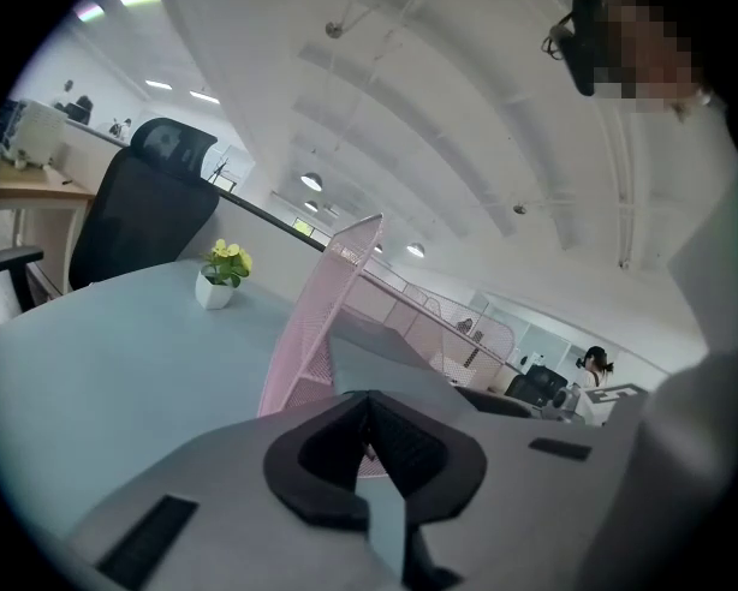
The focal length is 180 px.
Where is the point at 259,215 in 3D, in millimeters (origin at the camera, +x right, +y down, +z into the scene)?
(-388, -285, 556)

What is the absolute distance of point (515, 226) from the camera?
9.706ft

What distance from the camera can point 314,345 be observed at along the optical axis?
4.33 inches

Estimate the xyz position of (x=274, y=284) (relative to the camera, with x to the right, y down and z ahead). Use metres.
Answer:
(-0.358, -0.044, 0.643)

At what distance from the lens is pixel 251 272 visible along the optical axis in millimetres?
602

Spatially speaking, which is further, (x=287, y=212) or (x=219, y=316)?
(x=287, y=212)

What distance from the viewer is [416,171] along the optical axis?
10.495ft

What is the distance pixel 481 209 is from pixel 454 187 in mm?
694

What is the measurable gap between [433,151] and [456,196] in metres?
1.044

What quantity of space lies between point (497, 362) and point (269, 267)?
70.5cm

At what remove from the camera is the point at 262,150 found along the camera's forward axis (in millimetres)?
3030

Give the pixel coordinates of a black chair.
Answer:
(148,210)

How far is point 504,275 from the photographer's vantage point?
3.269m

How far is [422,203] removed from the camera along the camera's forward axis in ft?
12.955

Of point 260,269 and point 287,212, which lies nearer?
point 260,269

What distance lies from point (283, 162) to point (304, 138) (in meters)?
0.994

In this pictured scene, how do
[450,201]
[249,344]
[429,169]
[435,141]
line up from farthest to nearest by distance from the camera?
[450,201]
[429,169]
[435,141]
[249,344]

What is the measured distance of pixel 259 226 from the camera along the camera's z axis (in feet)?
1.847
